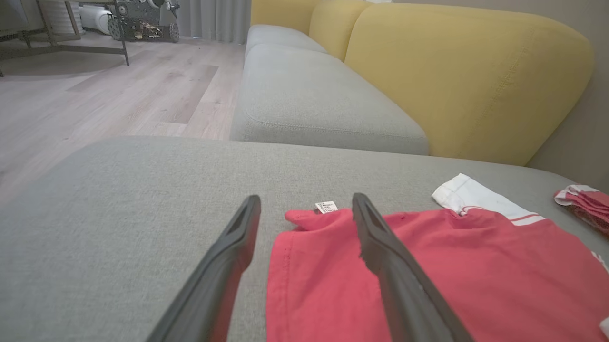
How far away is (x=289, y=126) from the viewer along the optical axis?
1.866ft

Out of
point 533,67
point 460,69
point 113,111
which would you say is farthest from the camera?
point 113,111

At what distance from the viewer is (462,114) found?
2.066ft

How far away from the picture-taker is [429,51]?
0.754 m

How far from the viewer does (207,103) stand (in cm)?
140.3

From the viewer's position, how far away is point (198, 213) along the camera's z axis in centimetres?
24.6

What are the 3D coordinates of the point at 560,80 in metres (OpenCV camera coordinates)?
(0.626, -0.247, 0.530)

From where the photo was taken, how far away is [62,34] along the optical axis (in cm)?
200.4

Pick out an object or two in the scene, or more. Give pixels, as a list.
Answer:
- shirt [428,266]

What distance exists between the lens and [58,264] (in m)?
0.183

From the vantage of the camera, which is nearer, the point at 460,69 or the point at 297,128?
the point at 297,128

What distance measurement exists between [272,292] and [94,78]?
6.463 ft

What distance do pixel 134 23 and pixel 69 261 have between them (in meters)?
3.192

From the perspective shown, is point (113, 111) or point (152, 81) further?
point (152, 81)

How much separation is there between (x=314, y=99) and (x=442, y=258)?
536 mm

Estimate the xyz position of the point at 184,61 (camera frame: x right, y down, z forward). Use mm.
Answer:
(-1075, -1080, 2052)

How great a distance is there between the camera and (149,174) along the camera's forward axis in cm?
29.0

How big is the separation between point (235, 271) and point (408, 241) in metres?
0.218
